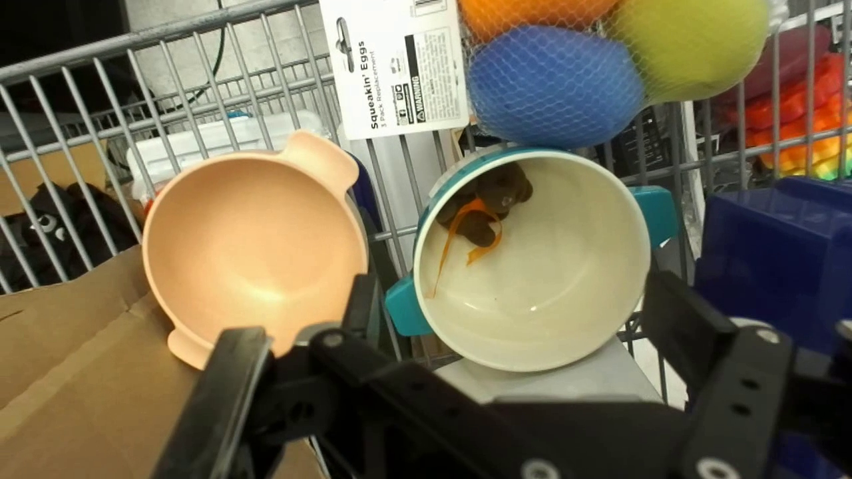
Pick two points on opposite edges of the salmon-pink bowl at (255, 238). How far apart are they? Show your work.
Actual span ≈ 12.1 cm
Edges: (151, 285), (360, 221)
Span in pixels = √((360 − 151)² + (285 − 221)²) = 219 px
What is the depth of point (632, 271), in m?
0.265
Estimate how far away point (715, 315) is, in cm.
12.9
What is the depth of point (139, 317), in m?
0.274
